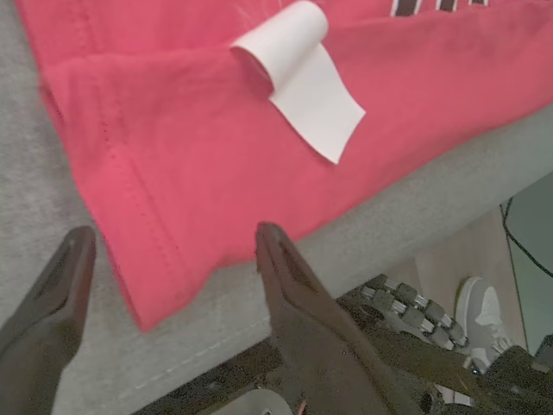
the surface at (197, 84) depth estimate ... 13 cm
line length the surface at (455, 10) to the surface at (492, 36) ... 3 cm
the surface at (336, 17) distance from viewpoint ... 17 cm
